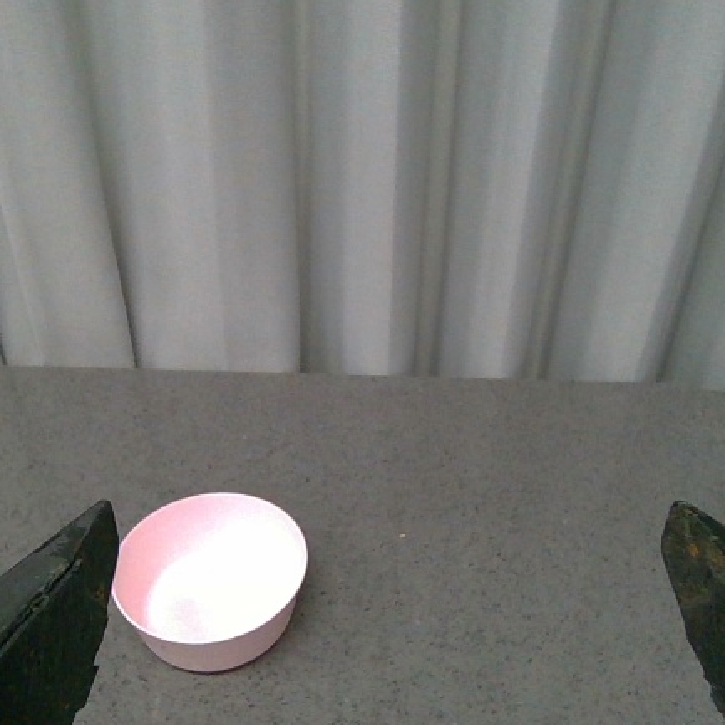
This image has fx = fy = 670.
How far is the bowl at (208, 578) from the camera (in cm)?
44.8
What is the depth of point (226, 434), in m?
0.603
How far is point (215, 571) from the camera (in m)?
0.465
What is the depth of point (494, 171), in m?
0.605
